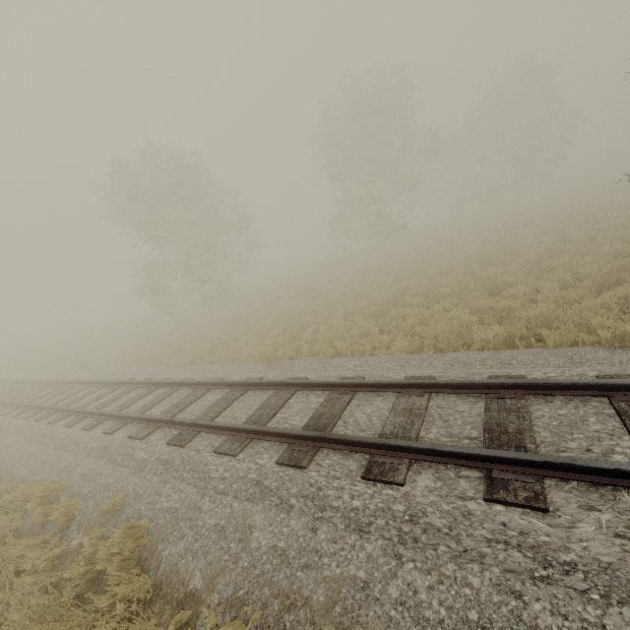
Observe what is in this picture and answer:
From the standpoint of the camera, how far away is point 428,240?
2573 cm

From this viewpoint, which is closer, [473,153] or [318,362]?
[318,362]

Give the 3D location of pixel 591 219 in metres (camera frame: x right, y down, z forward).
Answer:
(13.62, -4.73, 15.54)

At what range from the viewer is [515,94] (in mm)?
32719

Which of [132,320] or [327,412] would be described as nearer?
[327,412]

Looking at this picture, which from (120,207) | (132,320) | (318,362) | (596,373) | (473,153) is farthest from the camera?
(473,153)

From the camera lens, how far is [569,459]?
10.5 feet

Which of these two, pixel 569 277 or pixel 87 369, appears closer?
pixel 569 277

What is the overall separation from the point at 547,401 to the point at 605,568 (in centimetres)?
224

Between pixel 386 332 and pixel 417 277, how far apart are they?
641 centimetres

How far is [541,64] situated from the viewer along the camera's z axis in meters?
31.6

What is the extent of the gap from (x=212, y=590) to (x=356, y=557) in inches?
65.7

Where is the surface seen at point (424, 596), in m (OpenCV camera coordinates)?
(0.96, 2.47, 2.77)

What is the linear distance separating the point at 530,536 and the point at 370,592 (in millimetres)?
1541

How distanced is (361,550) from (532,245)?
16489mm

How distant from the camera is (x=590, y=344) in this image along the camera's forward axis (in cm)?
618

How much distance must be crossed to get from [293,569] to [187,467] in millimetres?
2840

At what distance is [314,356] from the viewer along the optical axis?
921 centimetres

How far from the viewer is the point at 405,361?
7.03 m

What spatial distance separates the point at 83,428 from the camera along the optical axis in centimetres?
800

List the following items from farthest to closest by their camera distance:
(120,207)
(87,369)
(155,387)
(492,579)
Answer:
(120,207) → (87,369) → (155,387) → (492,579)
